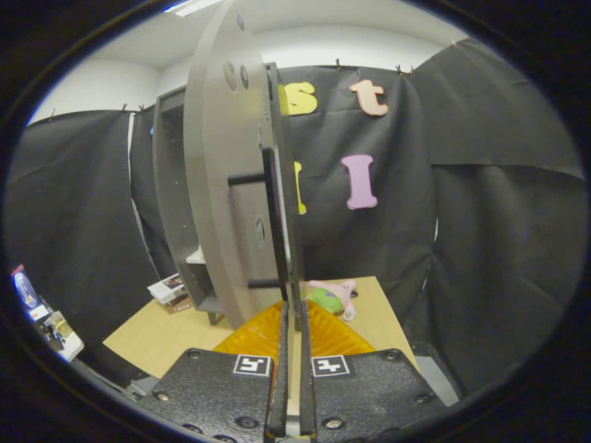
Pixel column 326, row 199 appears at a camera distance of 47.0 cm.
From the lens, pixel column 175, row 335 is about 25.9 cm away.
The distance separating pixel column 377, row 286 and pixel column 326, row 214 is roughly 22.6 cm.
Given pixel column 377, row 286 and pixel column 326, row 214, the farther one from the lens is pixel column 326, row 214.
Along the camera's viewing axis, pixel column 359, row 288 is 40.1 cm out.
